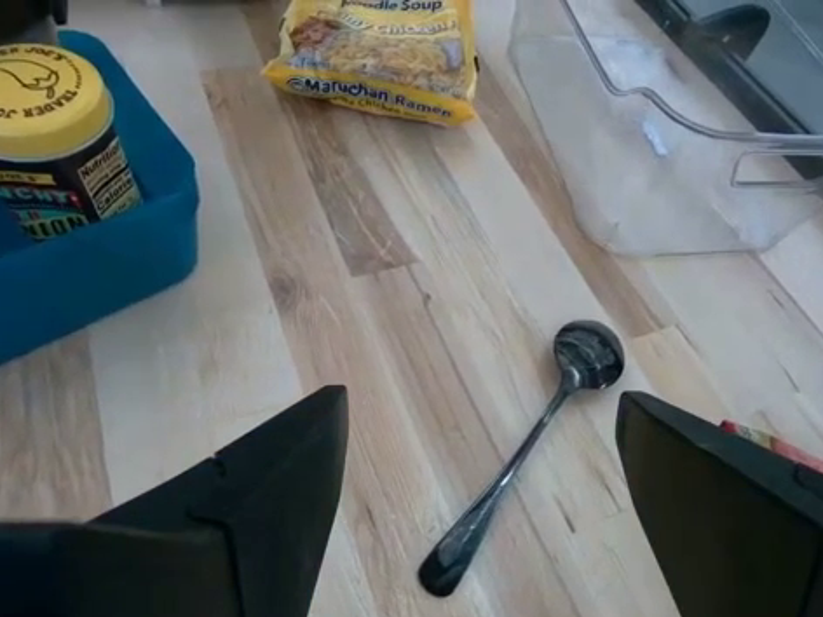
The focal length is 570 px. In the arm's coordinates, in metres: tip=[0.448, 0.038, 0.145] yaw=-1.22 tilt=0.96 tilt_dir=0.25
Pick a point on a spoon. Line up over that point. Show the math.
Spoon: pixel (590, 356)
Going straight down, the gripper lands at: (403, 567)
Offset right in the image ≈ 0.096 m
Offset up in the image ≈ 0.104 m
Image right, in the arm's axes = (cos(yaw), sin(yaw)) = (cos(-1.22), sin(-1.22)) = (0.344, -0.939)
Image up, in the arm's axes = (-sin(yaw), cos(yaw)) = (0.939, 0.344)
Move = offset right × image right + offset up × image up = 0.096 × (0.344, -0.939) + 0.104 × (0.939, 0.344) = (0.131, -0.054) m
Target = tip + move = (0.448, 0.038) + (0.131, -0.054) = (0.579, -0.016) m
Distance to move = √(0.131² + (-0.054)²) = 0.142 m
Lined up already (within 0.02 m)? 0.142 ≥ 0.02, so no
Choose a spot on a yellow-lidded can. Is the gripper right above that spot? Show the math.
Yellow-lidded can: pixel (27, 96)
Going straight down, the gripper lands at: (403, 567)
Offset right in the image ≈ -0.146 m
Offset up in the image ≈ 0.125 m
Image right, in the arm's axes = (cos(yaw), sin(yaw)) = (cos(-1.22), sin(-1.22)) = (0.344, -0.939)
Image up, in the arm's axes = (-sin(yaw), cos(yaw)) = (0.939, 0.344)
Move = offset right × image right + offset up × image up = -0.146 × (0.344, -0.939) + 0.125 × (0.939, 0.344) = (0.067, 0.180) m
Target = tip + move = (0.448, 0.038) + (0.067, 0.180) = (0.515, 0.218) m
Distance to move = √(0.067² + 0.180²) = 0.192 m
Lined up (within 0.02 m)? 0.192 ≥ 0.02, so no
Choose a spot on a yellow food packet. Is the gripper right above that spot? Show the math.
Yellow food packet: pixel (375, 54)
Going straight down, the gripper lands at: (403, 567)
Offset right in the image ≈ -0.031 m
Offset up in the image ≈ 0.285 m
Image right, in the arm's axes = (cos(yaw), sin(yaw)) = (cos(-1.22), sin(-1.22)) = (0.344, -0.939)
Image up, in the arm's axes = (-sin(yaw), cos(yaw)) = (0.939, 0.344)
Move = offset right × image right + offset up × image up = -0.031 × (0.344, -0.939) + 0.285 × (0.939, 0.344) = (0.257, 0.127) m
Target = tip + move = (0.448, 0.038) + (0.257, 0.127) = (0.705, 0.165) m
Distance to move = √(0.257² + 0.127²) = 0.287 m
Lined up (within 0.02 m)? 0.287 ≥ 0.02, so no
